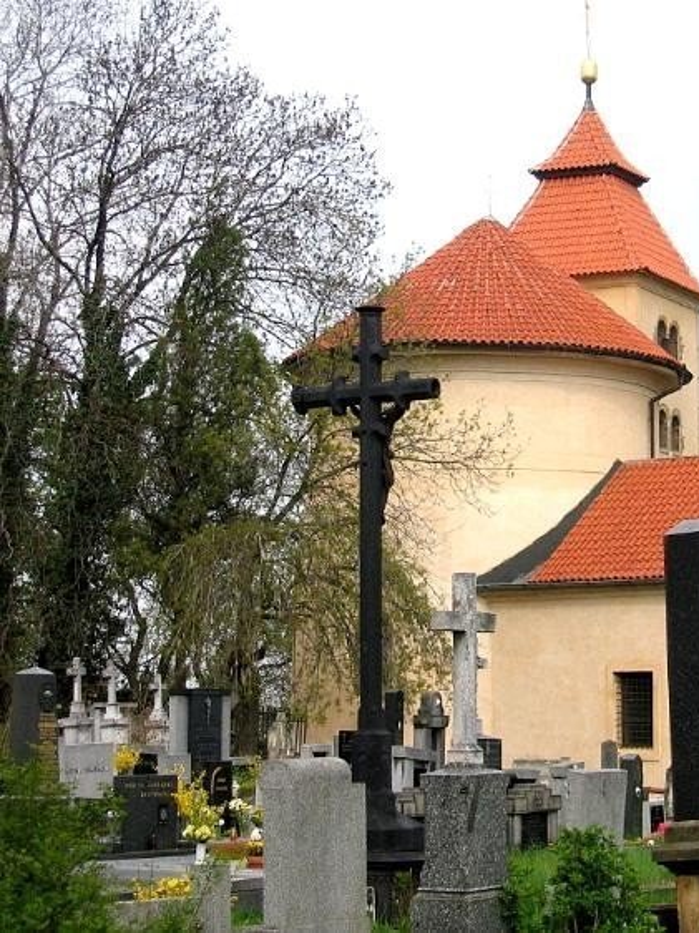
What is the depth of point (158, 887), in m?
11.03
